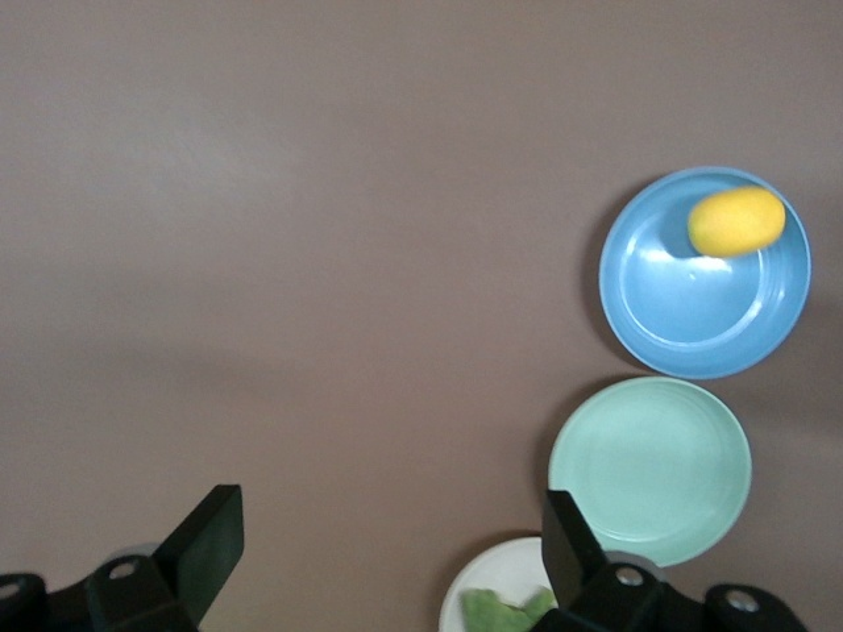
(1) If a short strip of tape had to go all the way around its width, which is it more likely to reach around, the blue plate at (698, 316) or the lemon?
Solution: the lemon
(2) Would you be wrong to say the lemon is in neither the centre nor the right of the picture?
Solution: yes
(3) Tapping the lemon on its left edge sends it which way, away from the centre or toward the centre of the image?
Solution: away from the centre
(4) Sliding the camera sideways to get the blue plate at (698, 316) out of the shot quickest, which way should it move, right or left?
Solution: left
